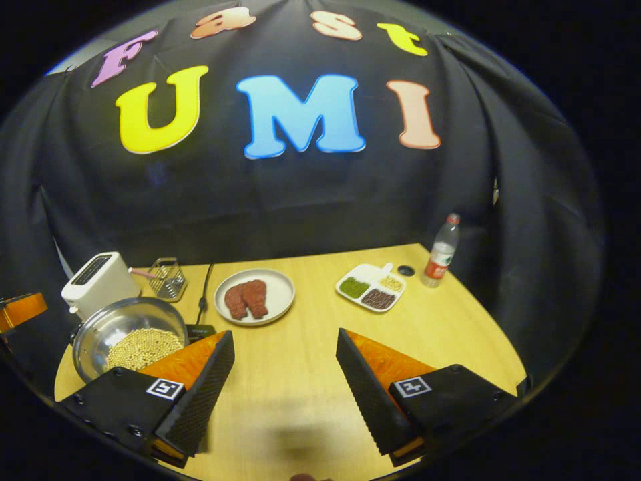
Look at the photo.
**Tell me if the wooden table @ (x=443, y=340) is beyond 20 centimeters from the camera.**
yes

**Tell me if the divided snack tray @ (x=371, y=287) is beyond 90 centimeters from the camera.**
no

**Tell me if the cooktop @ (x=199, y=331) is beyond 60 centimeters from the camera.**
no

